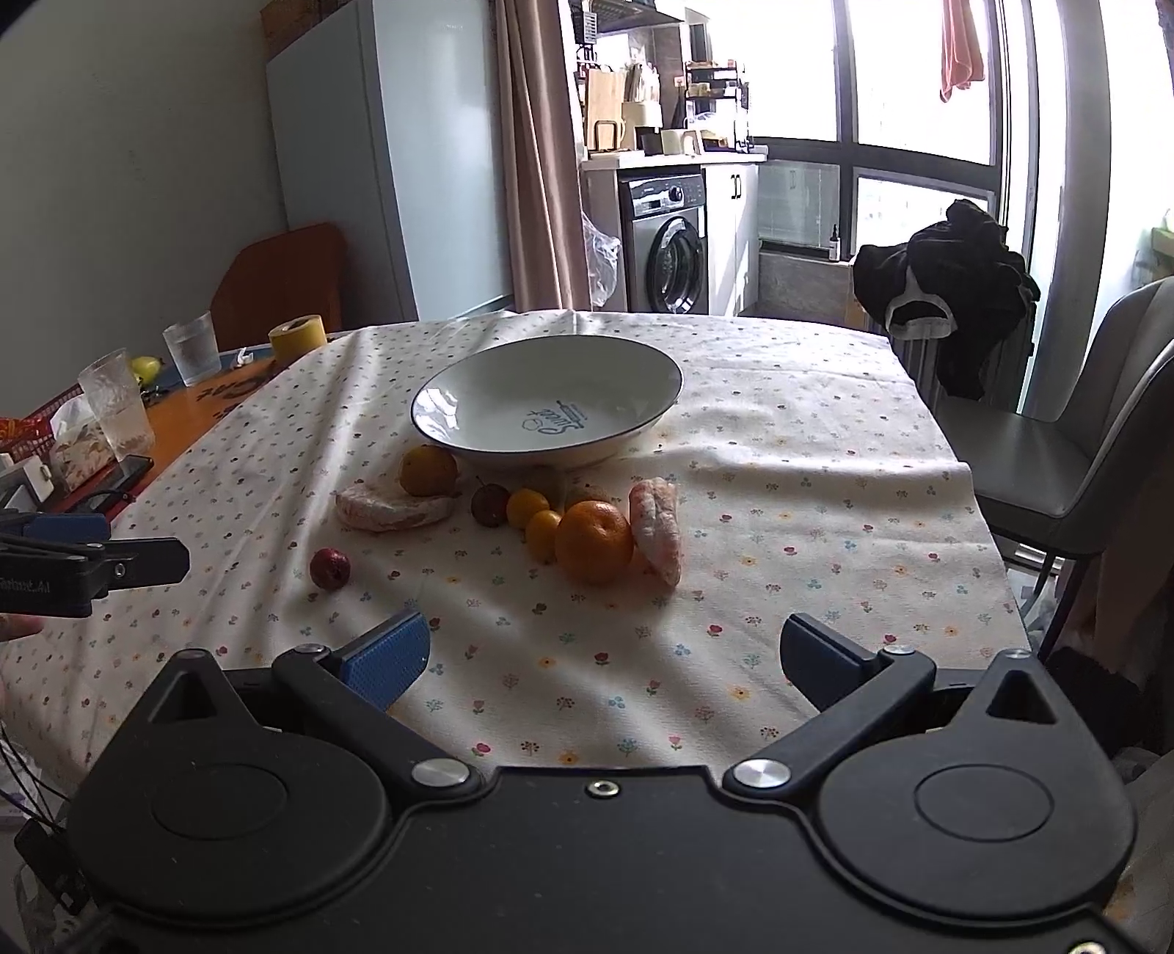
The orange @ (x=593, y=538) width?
~0.040m
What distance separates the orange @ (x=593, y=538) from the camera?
~0.269m
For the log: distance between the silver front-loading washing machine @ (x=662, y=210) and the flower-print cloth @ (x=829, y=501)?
~1.771m
